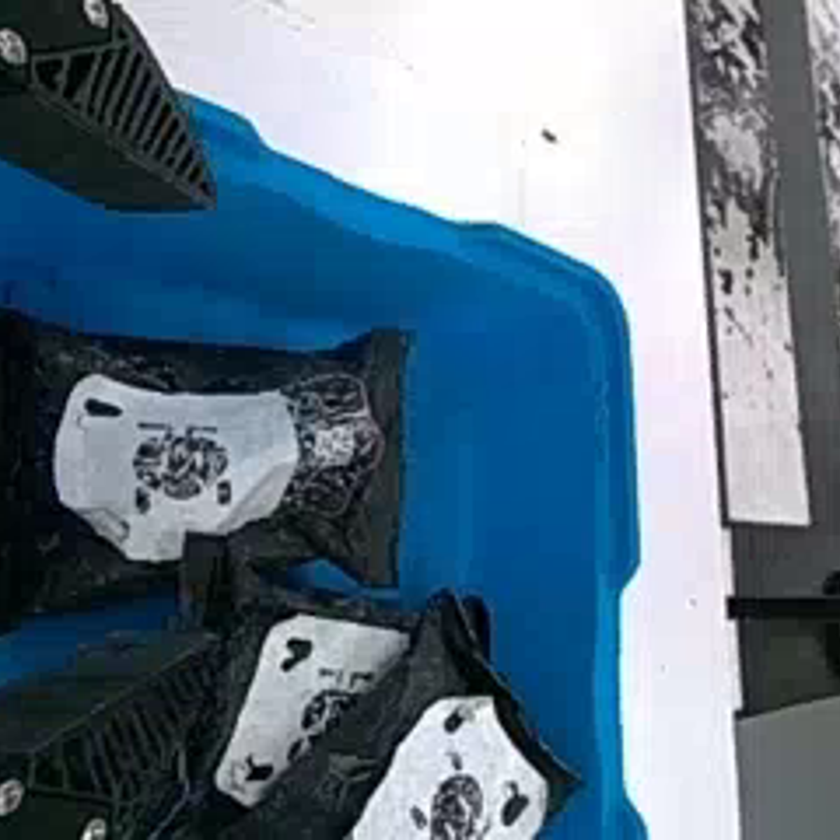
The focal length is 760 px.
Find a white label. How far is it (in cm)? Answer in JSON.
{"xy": [327, 659], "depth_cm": 22.6}
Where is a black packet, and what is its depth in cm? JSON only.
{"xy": [47, 568], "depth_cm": 20.3}
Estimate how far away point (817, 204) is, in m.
2.446
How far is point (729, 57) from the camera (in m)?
2.222
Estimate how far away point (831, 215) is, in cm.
250.2
